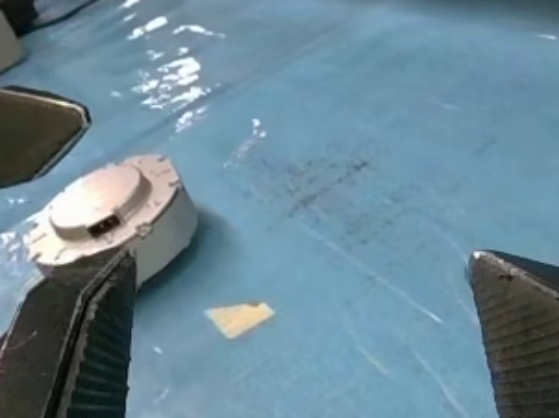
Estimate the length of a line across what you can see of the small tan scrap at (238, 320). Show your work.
True size ~ 2.7 cm
Edges: (215, 325), (273, 315)
Size in the image = sqrt((273 - 215)**2 + (325 - 315)**2) = 59 px
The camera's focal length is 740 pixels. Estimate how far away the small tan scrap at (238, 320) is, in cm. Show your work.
Depth = focal length * true size / size in the image = 740 * 2.7 / 59 = 33.9 cm
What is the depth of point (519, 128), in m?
0.35
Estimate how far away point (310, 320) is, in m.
0.30
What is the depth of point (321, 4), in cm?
58.8
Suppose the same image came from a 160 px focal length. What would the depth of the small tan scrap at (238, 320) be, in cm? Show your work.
Depth = focal length * true size / size in the image = 160 * 2.7 / 59 = 7.3 cm
